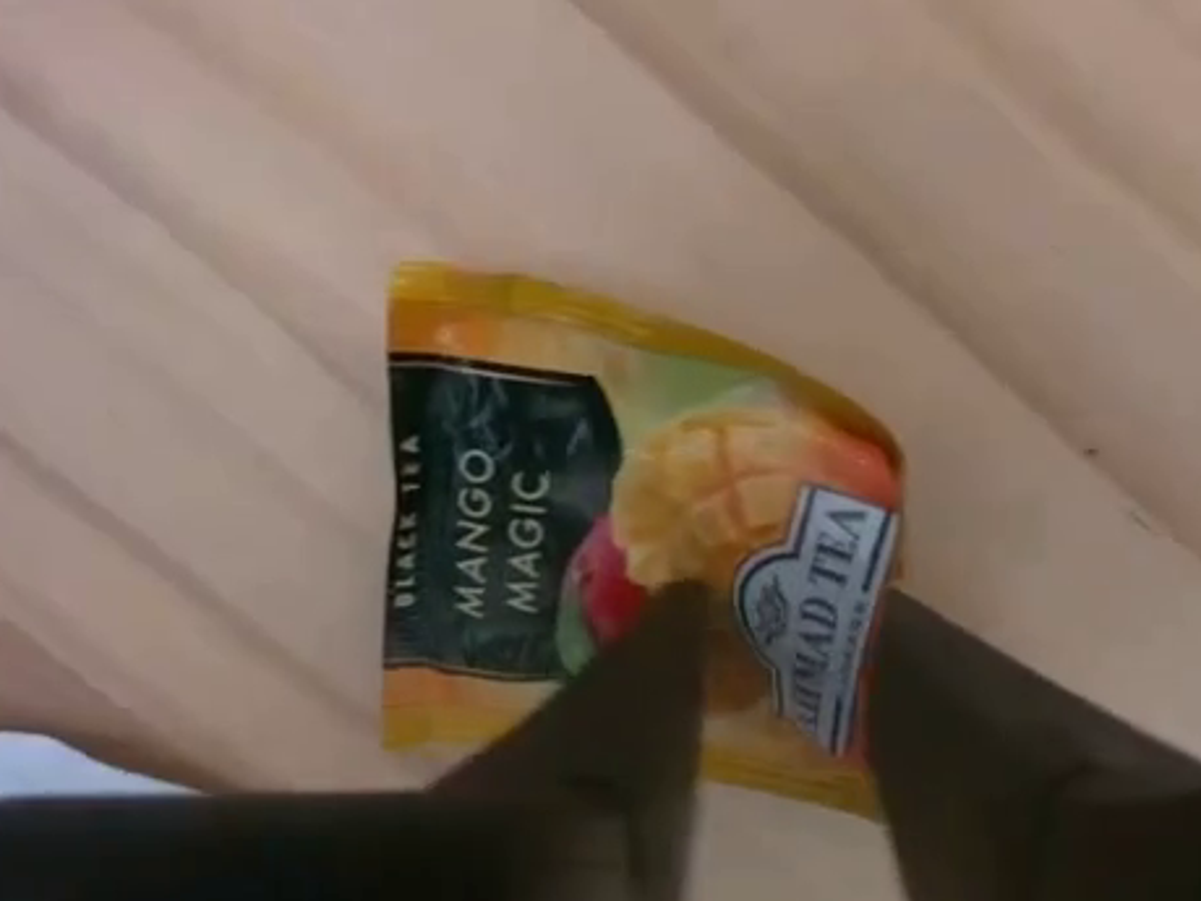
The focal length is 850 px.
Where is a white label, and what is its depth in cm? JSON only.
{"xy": [797, 588], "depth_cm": 9.2}
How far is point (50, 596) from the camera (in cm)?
11.7
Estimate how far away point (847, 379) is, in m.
0.10
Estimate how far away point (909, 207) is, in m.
0.10
